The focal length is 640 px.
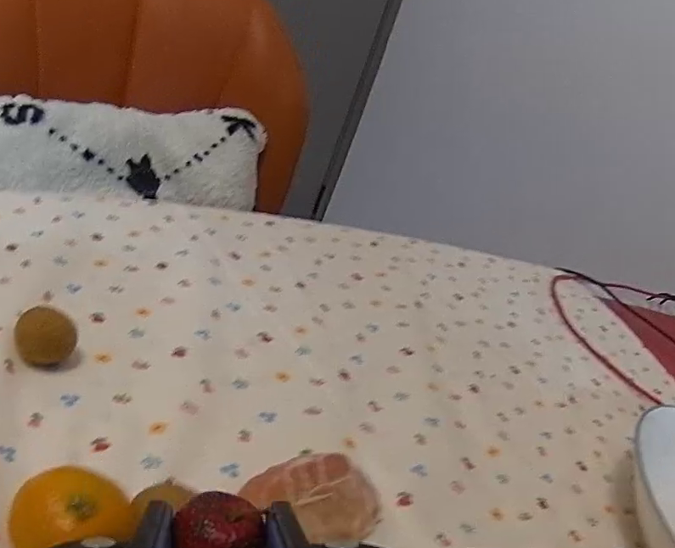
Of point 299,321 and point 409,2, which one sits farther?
point 409,2

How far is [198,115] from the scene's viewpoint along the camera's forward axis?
785mm

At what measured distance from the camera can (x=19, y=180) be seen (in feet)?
1.953

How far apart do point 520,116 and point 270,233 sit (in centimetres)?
112.0

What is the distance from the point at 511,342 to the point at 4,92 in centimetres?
60.5

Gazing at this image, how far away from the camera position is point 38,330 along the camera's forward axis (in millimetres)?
242

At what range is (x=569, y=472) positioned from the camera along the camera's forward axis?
32.8 cm

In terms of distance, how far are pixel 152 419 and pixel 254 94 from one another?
66.1 centimetres

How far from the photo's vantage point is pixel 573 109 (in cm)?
127.0

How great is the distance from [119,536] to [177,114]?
27.23 inches

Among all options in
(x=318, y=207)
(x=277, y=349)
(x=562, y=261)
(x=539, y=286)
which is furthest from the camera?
(x=318, y=207)

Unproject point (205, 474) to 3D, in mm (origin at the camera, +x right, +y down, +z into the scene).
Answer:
(-50, 77, 231)

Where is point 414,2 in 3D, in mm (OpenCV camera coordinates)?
(259, -824, 1791)

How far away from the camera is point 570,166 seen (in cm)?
127.5

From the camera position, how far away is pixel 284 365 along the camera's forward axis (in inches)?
12.42

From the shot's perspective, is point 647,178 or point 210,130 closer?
point 210,130

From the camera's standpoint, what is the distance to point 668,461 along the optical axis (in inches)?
13.68

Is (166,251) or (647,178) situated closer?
(166,251)

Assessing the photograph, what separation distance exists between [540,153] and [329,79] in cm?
80.3

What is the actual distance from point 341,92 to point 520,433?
68.53 inches

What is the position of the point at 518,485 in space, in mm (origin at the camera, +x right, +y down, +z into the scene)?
(95, 103, 301)

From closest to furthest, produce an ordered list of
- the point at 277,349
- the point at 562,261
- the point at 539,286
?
the point at 277,349 → the point at 539,286 → the point at 562,261

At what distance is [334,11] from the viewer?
5.898 ft
